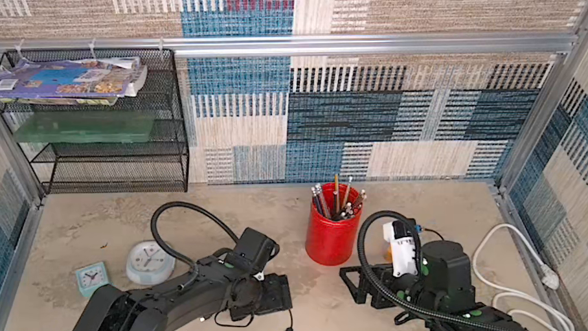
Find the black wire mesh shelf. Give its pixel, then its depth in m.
(139, 139), 0.962 m
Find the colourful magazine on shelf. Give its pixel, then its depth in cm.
(70, 78), 84.3 cm
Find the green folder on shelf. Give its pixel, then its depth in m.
(39, 126), 1.015 m
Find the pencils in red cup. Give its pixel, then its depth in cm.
(336, 206), 103.6 cm
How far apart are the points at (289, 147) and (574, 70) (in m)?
0.606
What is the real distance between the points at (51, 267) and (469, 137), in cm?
102.0
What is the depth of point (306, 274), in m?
1.065
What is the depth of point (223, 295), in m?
0.701
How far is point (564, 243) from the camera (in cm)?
105.4
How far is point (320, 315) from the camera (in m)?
1.004
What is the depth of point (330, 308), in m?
1.017
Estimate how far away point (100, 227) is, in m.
1.164
